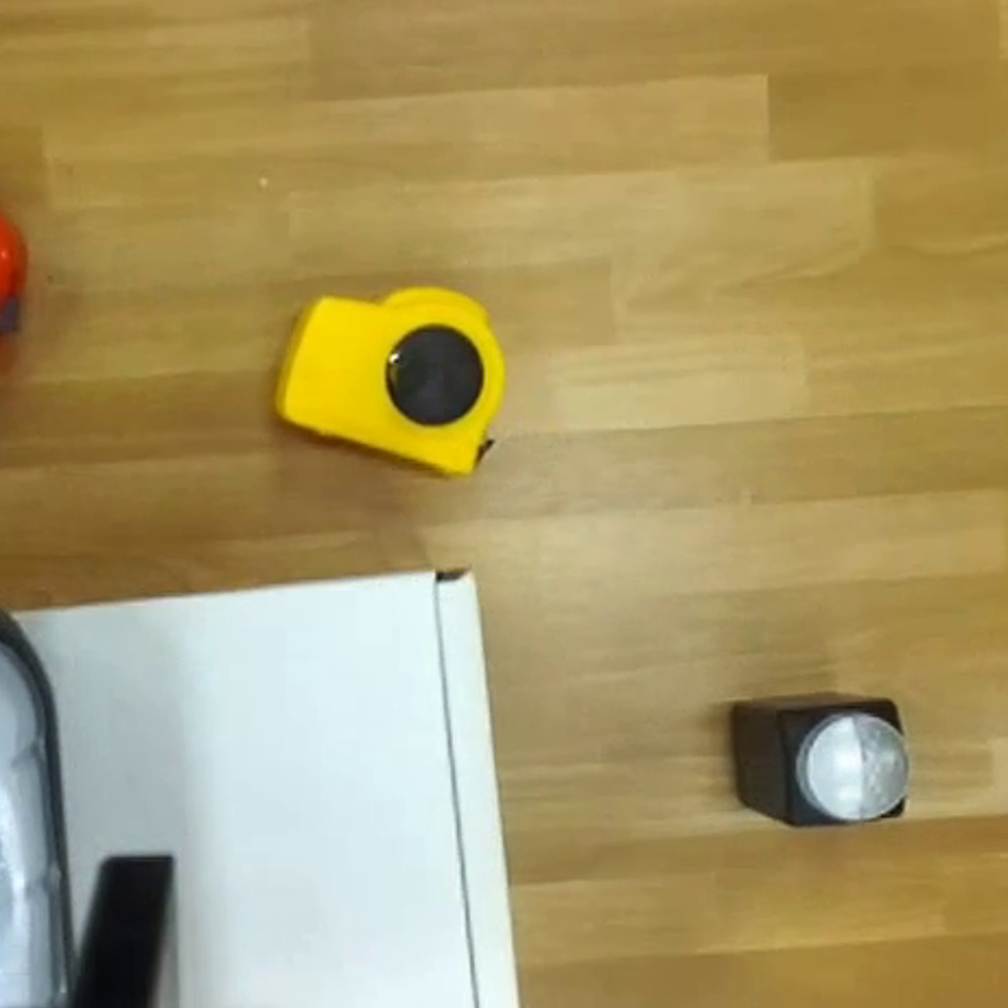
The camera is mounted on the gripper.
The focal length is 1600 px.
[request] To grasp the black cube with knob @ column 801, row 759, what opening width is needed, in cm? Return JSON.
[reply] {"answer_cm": 3.7}
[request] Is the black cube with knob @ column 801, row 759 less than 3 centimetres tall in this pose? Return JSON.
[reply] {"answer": false}
